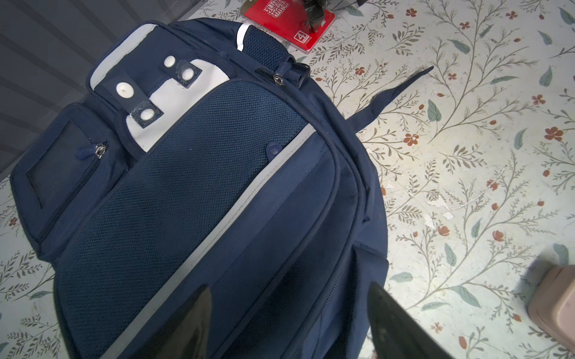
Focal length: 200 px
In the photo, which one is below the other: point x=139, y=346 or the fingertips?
Point x=139, y=346 appears below the fingertips in the photo.
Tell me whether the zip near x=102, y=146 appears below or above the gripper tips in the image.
In the image, the zip near x=102, y=146 is above the gripper tips.
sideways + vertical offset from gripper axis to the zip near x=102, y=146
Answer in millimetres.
The alignment correction needed for the zip near x=102, y=146 in the gripper frame is 187 millimetres to the left and 23 millimetres up.
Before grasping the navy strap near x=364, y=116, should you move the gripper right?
yes
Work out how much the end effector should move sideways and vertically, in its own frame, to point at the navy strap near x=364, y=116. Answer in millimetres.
The in-plane displacement from the gripper axis to the navy strap near x=364, y=116 amounts to 115 millimetres to the right and 32 millimetres up.
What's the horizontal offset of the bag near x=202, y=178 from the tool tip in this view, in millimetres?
72 millimetres to the left or so.
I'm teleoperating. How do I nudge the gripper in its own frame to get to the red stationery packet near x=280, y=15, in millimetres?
The gripper should go 7 millimetres to the left, 171 millimetres up and 383 millimetres forward.
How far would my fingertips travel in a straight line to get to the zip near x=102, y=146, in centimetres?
I estimate 23.4 centimetres.
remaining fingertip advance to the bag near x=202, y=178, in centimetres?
The bag near x=202, y=178 is 9.6 centimetres ahead.
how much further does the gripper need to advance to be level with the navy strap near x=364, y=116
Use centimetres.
Looks like 23.8 centimetres.
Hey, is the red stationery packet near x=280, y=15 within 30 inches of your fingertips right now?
yes
